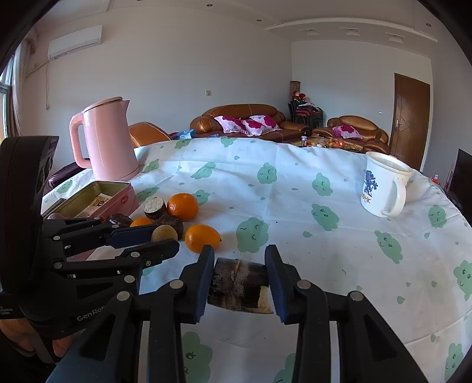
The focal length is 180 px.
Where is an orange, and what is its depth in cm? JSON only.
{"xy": [199, 236], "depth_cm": 19.9}
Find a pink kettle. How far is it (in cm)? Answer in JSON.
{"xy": [112, 156], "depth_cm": 36.9}
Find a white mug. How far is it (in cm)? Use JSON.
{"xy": [387, 176], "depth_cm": 21.3}
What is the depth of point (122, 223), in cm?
21.5
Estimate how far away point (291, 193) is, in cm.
32.4
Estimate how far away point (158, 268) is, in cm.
18.6
